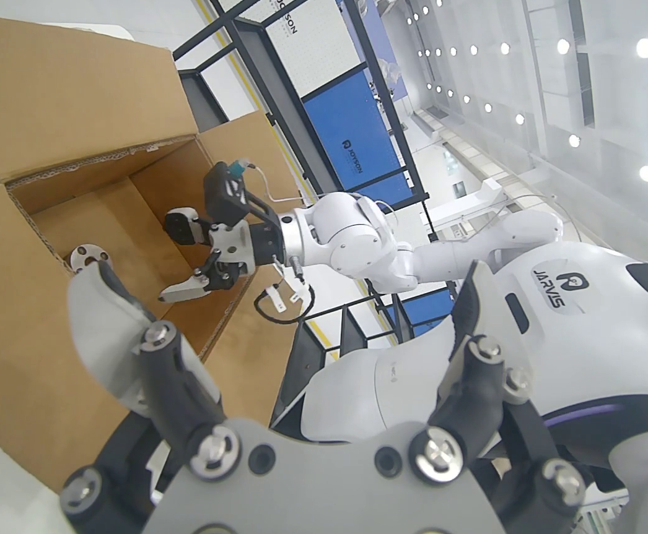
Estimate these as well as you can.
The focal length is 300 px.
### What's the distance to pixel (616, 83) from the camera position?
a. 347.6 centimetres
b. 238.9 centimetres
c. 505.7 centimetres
a

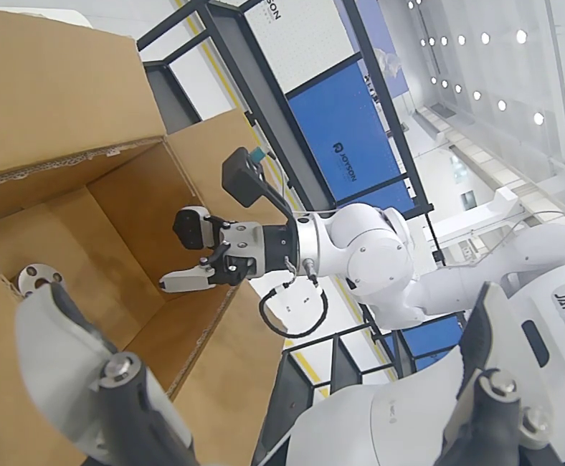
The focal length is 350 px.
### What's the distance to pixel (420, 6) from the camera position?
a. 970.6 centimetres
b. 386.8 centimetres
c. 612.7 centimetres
c

